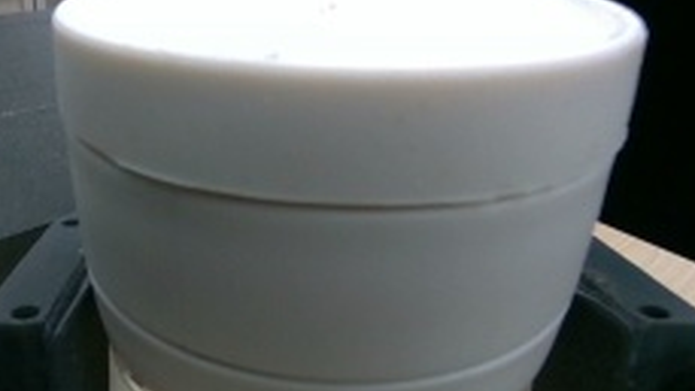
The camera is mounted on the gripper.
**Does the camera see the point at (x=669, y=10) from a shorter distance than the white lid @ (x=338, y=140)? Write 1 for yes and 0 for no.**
0

